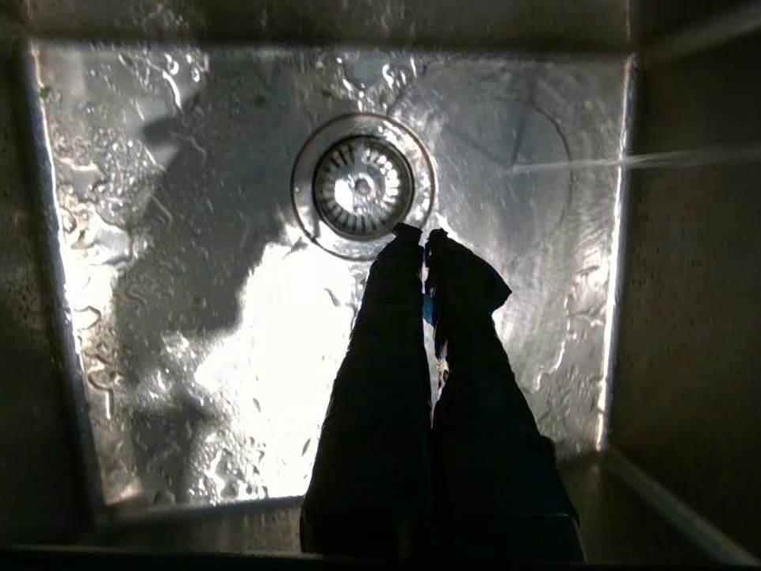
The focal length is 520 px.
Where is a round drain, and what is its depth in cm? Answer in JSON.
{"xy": [361, 169], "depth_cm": 41.8}
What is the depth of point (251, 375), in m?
0.439
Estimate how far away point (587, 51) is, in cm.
42.7
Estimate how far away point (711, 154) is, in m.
0.373
